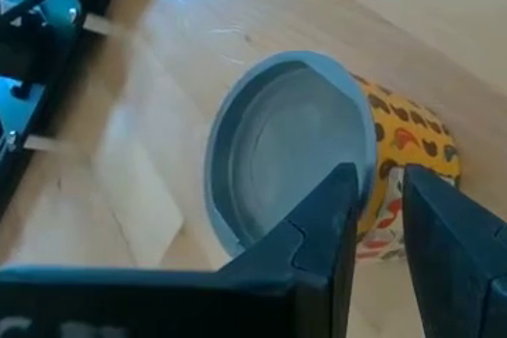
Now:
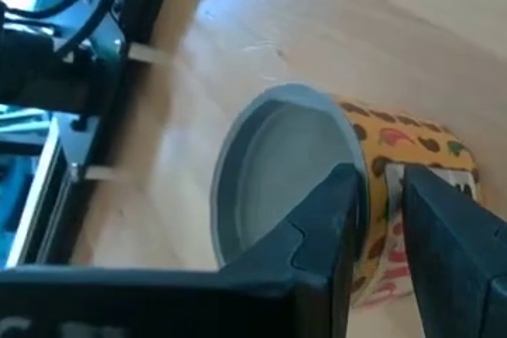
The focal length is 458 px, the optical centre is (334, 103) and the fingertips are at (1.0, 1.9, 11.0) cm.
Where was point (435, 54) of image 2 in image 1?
[400, 55]
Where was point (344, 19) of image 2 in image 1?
[313, 12]
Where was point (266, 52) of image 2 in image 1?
[233, 36]
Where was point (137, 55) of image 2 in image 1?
[92, 26]
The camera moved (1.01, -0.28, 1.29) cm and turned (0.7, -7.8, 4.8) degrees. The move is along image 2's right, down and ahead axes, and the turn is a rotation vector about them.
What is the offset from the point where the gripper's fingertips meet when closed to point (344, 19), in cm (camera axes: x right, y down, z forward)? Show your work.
Same point in image 1: (313, 12)
Lens distortion: small
Without the rotation = (313, 12) rotated by (-0.7, 7.8, -4.8) degrees = (368, 17)
Parallax in x = 368 - 344 = 24 px
Pixels from centre = 368 - 334 = 34 px
Depth = (focal length * move right - pixels from centre * move ahead) / parallax = (458 * 1.01 - 34 * 1.29) / 24 = (462.58 - 43.86) / 24 = 418.72 / 24 = 17.4 cm
Right of the camera = (x - centre x) * depth / focal length = (344 - 334) * 17.4 / 458 = 0.4 cm
Down from the camera = (y - centre y) * depth / focal length = (19 - 103) * 17.4 / 458 = -3.2 cm
From the fingertips = (right, down, depth) - fingertips = (0.4, -3.2, 17.4) - (1.0, 1.9, 11.0) = (-0.6, -5.1, 6.4) cm
Would closing now pinch that exact spot? no
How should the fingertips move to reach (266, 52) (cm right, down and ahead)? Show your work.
Same point in image 1: (233, 36)
Lens distortion: small
Without the rotation = (233, 36) rotated by (-0.7, 7.8, -4.8) degrees = (292, 49)
Parallax in x = 292 - 266 = 26 px
Pixels from centre = 292 - 334 = -42 px
Depth = (focal length * move right - pixels from centre * move ahead) / parallax = (458 * 1.01 - (-42) * 1.29) / 26 = (462.58 - (-54.18)) / 26 = 516.76 / 26 = 19.9 cm
Right of the camera = (x - centre x) * depth / focal length = (266 - 334) * 19.9 / 458 = -3.0 cm
Down from the camera = (y - centre y) * depth / focal length = (52 - 103) * 19.9 / 458 = -2.2 cm
From the fingertips = (right, down, depth) - fingertips = (-3.0, -2.2, 19.9) - (1.0, 1.9, 11.0) = (-4.0, -4.1, 8.9) cm
Would closing now pinch that exact spot? no
